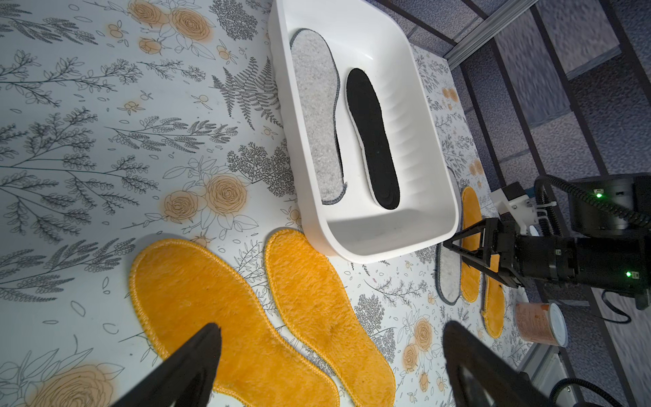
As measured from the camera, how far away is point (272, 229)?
0.255 meters

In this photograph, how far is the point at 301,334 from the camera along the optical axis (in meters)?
0.232

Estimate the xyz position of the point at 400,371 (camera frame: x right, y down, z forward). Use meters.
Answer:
(0.095, 0.207, 0.300)

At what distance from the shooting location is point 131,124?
20.9cm

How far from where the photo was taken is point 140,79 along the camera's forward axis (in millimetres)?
222

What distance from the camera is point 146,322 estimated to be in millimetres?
178

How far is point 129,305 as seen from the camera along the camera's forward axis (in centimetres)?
17.8

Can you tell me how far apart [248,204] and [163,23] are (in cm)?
20.6

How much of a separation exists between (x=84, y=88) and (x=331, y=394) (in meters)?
0.353

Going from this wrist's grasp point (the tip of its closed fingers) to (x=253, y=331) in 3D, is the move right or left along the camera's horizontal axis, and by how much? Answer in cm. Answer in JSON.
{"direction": "left", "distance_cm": 7.0}

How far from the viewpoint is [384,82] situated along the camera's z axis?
1.375 ft

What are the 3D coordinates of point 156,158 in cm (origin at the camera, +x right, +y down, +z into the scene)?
(-16.0, -3.8, 21.2)

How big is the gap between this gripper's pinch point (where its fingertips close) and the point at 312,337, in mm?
163

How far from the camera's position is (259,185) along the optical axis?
26.1 centimetres

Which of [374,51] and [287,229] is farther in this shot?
[374,51]

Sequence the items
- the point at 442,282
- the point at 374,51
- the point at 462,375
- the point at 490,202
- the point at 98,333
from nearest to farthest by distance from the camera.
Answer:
the point at 462,375 → the point at 98,333 → the point at 442,282 → the point at 374,51 → the point at 490,202

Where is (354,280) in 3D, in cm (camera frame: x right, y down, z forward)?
(3.4, 9.5, 29.7)

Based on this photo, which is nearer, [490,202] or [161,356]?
[161,356]

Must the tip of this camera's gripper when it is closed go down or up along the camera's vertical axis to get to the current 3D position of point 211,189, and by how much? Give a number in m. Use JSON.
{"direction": "up", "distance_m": 0.063}

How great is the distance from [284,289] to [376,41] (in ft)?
1.318

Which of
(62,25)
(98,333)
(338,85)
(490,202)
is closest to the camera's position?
(98,333)

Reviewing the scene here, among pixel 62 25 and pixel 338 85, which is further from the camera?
pixel 338 85

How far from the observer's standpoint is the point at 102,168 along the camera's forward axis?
0.624 ft

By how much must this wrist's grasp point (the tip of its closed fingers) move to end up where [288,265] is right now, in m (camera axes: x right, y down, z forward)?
(-0.044, 0.014, 0.152)

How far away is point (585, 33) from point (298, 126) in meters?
0.702

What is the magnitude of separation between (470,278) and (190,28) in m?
0.552

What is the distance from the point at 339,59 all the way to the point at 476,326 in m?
0.500
